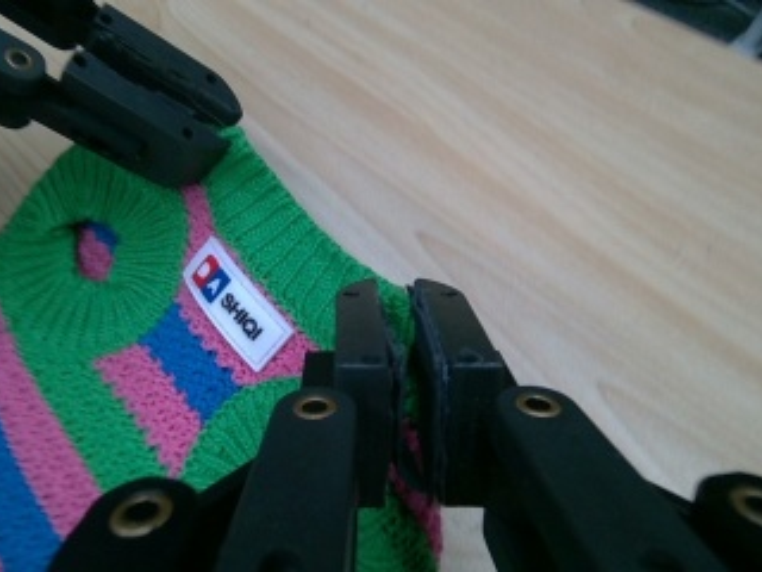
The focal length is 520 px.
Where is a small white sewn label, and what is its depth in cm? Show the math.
Location: (255, 327)
Endpoints: (212, 323), (255, 286)
Size in pixels = √((255 - 212)² + (323 - 286)²) = 57 px
Real size ≈ 1.5 cm
Distance = focal length × real size / size in pixels = 520 × 1.5 / 57 = 13.7 cm
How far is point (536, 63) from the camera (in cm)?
23.6
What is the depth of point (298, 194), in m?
0.197
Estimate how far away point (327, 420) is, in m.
0.065
